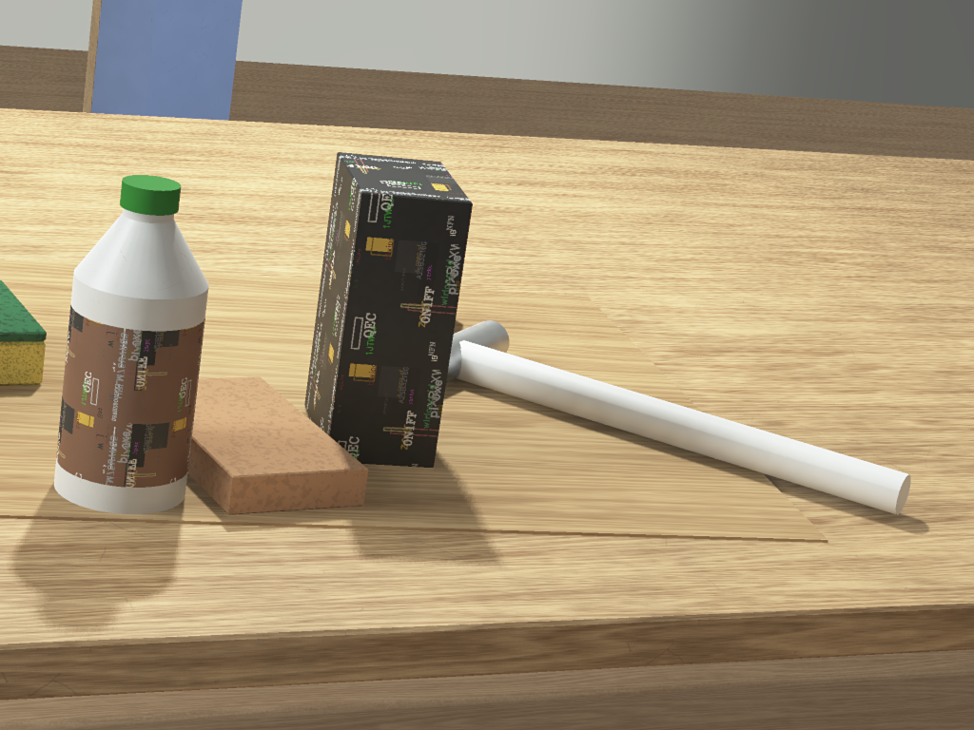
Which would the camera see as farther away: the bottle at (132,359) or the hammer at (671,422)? The hammer is the more distant one.
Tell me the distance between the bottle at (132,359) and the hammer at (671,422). Somewhere around 0.38 m.
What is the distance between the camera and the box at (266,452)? Depth: 1.23 m.
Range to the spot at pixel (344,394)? I'd estimate 1.28 m.
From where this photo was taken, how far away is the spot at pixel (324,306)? 1.33 m, roughly.
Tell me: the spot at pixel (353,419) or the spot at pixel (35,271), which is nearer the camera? Should be the spot at pixel (353,419).
